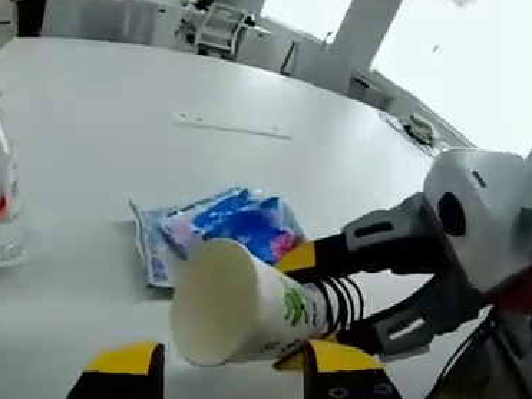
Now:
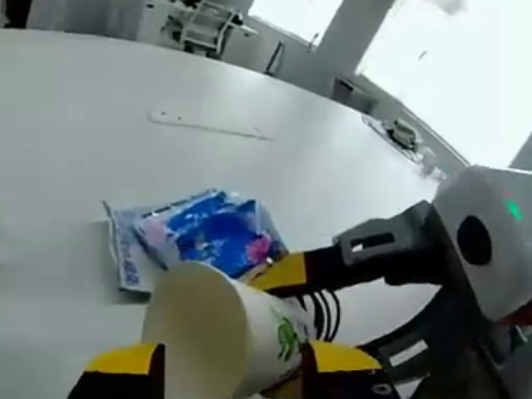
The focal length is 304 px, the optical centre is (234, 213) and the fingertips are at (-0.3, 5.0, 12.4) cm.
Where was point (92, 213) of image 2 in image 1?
[120, 213]
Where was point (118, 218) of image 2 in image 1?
[144, 218]
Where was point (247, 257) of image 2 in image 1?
[271, 253]
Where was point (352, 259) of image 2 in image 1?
[355, 245]
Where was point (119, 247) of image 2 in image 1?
[146, 245]
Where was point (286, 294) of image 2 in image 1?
[303, 280]
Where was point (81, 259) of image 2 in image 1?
[109, 257]
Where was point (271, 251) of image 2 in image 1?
[294, 246]
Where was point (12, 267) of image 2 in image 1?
[41, 267]
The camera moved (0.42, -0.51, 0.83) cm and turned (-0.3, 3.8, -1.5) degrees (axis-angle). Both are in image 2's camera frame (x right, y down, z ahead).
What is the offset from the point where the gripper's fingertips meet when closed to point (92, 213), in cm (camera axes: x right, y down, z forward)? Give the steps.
Same point in image 1: (120, 213)
Lens distortion: too large to triangulate
Depth by eye ≈ 31.2 cm
Right of the camera ≈ -15.8 cm
Down from the camera ≈ 0.0 cm
From the fingertips = (right, down, depth) - fingertips = (-15.8, 0.0, 31.2) - (-0.3, 5.0, 12.4) = (-15.5, -5.0, 18.8) cm
Between the fingers? no
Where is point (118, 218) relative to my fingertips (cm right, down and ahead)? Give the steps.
Same point in image 1: (144, 218)
Lens distortion: small
Corrected for the turn = (144, 218) rotated by (0.3, -3.8, 1.5) degrees = (122, 214)
Parallax in x = 122 - 118 = 4 px, too small to triangulate
Depth by eye ≈ 29.7 cm
Right of the camera ≈ -11.9 cm
Down from the camera ≈ 0.6 cm
From the fingertips = (right, down, depth) - fingertips = (-11.9, 0.6, 29.7) - (-0.3, 5.0, 12.4) = (-11.6, -4.4, 17.3) cm
Between the fingers? no
